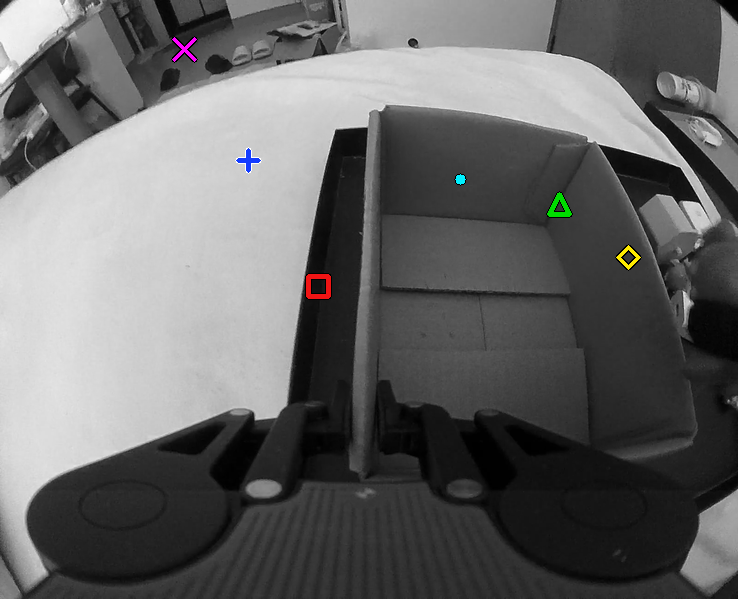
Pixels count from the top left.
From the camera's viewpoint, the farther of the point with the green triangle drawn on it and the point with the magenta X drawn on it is the point with the magenta X drawn on it.
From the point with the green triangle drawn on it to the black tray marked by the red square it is 7 inches.
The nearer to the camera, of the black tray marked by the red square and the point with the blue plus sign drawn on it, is the black tray marked by the red square.
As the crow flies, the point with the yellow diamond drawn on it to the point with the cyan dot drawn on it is 5 inches.
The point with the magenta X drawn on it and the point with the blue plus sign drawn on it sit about 86 inches from each other.
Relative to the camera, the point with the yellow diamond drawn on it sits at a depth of 6 inches.
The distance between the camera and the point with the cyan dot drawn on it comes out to 8 inches.
